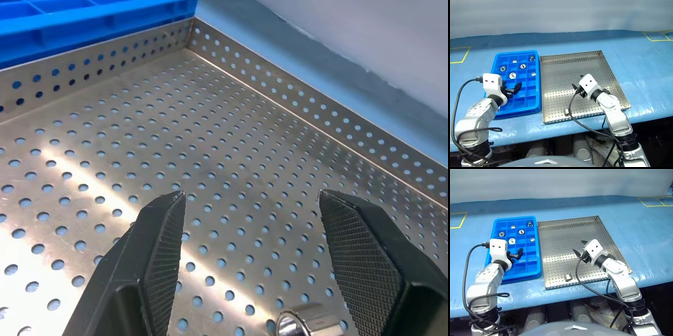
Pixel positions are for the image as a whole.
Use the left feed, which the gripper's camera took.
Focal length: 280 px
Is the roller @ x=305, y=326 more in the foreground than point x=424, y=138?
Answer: Yes.
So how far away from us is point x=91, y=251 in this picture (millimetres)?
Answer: Somewhere near 176 mm.
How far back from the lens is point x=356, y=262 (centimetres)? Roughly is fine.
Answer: Looks like 8 cm.
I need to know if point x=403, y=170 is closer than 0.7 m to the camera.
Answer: Yes.
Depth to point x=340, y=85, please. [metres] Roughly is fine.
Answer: It's roughly 0.47 m from the lens.
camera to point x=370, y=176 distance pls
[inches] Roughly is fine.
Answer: About 14 in.
